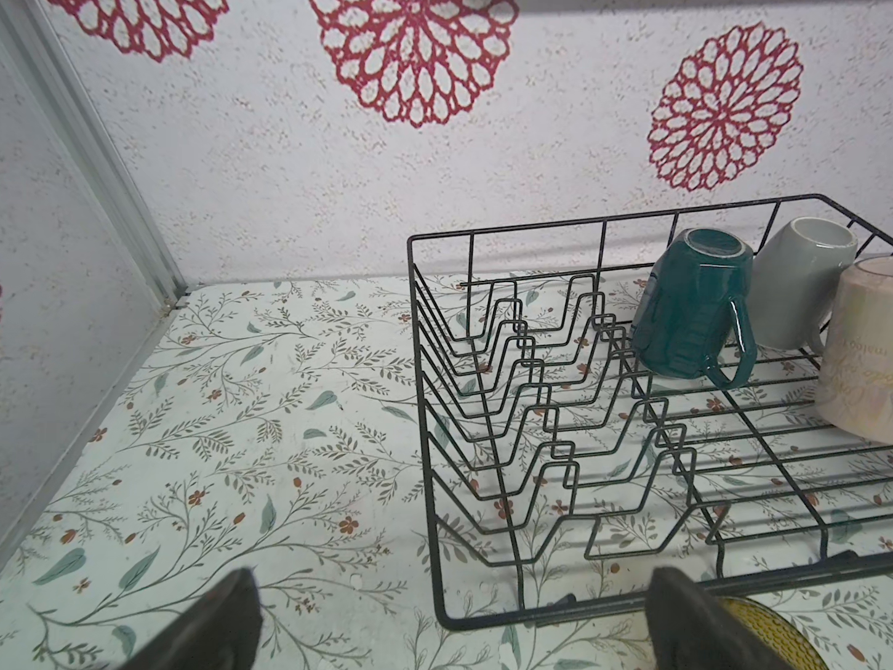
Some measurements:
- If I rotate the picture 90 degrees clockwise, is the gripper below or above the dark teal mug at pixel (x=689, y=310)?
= above
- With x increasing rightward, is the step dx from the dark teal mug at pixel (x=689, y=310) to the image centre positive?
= no
